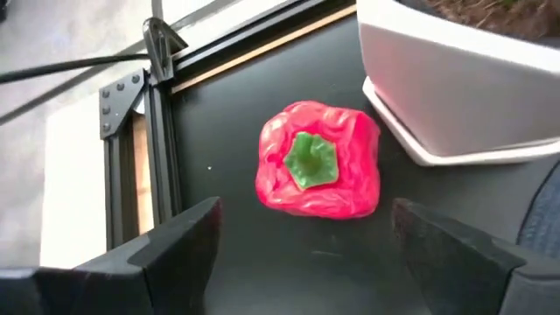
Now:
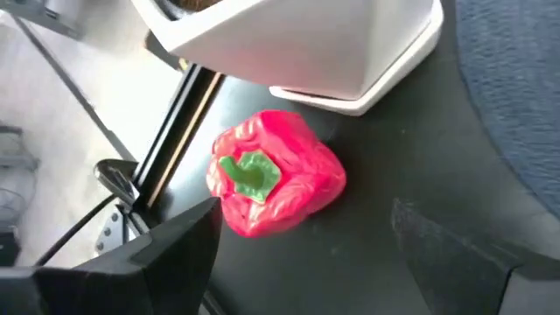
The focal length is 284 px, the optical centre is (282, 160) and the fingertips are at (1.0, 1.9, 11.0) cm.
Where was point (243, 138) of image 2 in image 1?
[327, 123]
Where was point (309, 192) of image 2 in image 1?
[348, 211]
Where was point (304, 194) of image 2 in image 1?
[342, 209]
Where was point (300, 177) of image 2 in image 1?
[350, 193]
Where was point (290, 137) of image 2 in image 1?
[367, 154]
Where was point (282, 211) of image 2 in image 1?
[313, 208]
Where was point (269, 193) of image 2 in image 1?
[312, 186]
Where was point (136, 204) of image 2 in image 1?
[163, 83]
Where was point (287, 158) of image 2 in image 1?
[353, 171]
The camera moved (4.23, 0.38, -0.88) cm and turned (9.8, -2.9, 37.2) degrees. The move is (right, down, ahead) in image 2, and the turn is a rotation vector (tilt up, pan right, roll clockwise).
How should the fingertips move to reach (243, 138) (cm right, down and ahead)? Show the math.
In image 1: (327, 123)
Lens distortion: small
With the camera's turn undone = (327, 123) rotated by (-9.8, 2.9, -37.2) degrees = (324, 144)
Shift in x = 324 - 243 = 81 px
Pixels from centre = 324 - 282 = 42 px
Depth = (focal length · move right - pixels from centre · move ahead) / shift = (284 · 4.23 - 42 · (-0.88)) / 81 = (1201.32 - (-36.96)) / 81 = 1238.28 / 81 = 15.3 cm
Right of the camera = (x - centre x) · depth / focal length = (243 - 282) · 15.3 / 284 = -2.1 cm
Down from the camera = (y - centre y) · depth / focal length = (138 - 160) · 15.3 / 284 = -1.2 cm
Offset = (right, down, depth) - fingertips = (-2.1, -1.2, 15.3) - (1.0, 1.9, 11.0) = (-3.1, -3.1, 4.3) cm
Between the fingers? no
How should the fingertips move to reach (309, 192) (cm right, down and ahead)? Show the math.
In image 1: (348, 211)
Lens distortion: small
With the camera's turn undone = (348, 211) rotated by (-9.8, 2.9, -37.2) degrees = (399, 202)
Shift in x = 399 - 309 = 90 px
Pixels from centre = 399 - 282 = 117 px
Depth = (focal length · move right - pixels from centre · move ahead) / shift = (284 · 4.23 - 117 · (-0.88)) / 90 = (1201.32 - (-102.96)) / 90 = 1304.28 / 90 = 14.5 cm
Right of the camera = (x - centre x) · depth / focal length = (309 - 282) · 14.5 / 284 = 1.4 cm
Down from the camera = (y - centre y) · depth / focal length = (192 - 160) · 14.5 / 284 = 1.6 cm
Offset = (right, down, depth) - fingertips = (1.4, 1.6, 14.5) - (1.0, 1.9, 11.0) = (0.4, -0.3, 3.5) cm
Between the fingers? no
